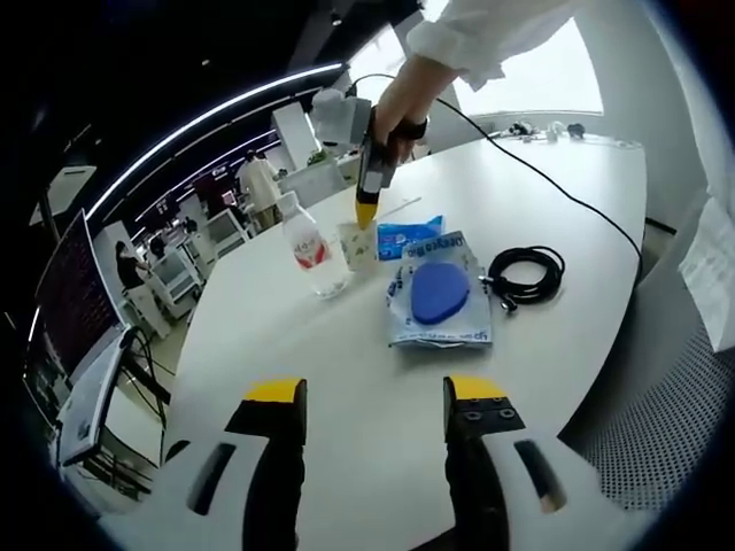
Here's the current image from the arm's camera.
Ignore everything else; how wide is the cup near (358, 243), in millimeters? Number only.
55
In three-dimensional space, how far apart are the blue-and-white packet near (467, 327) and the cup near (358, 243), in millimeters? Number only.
210
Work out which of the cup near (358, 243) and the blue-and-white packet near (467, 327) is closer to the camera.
blue-and-white packet
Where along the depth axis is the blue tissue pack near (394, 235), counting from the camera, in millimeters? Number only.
450
